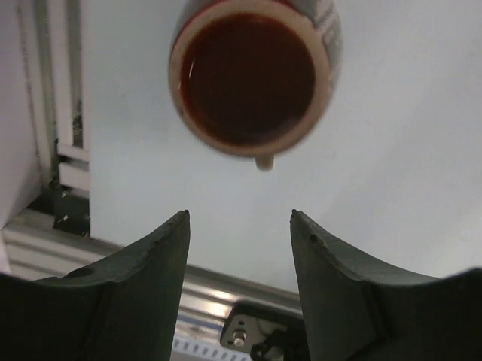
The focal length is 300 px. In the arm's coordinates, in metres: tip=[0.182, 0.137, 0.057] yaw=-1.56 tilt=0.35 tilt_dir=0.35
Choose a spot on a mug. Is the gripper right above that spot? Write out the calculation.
Mug: at (254, 64)
Spot straight below the gripper: (249, 171)
Offset right in the image ≈ 0.010 m
Offset up in the image ≈ 0.080 m
Image right, in the arm's axes = (cos(yaw), sin(yaw)) = (cos(-1.56), sin(-1.56)) = (0.011, -1.000)
Image up, in the arm's axes = (-sin(yaw), cos(yaw)) = (1.000, 0.011)
Move = offset right · image right + offset up · image up = 0.010 · (0.011, -1.000) + 0.080 · (1.000, 0.011) = (0.080, -0.009) m
Target = tip + move = (0.182, 0.137) + (0.080, -0.009) = (0.262, 0.128) m
Length of the move = √(0.080² + (-0.009)²) = 0.081 m
Lined up (within 0.02 m)? 0.081 ≥ 0.02, so no
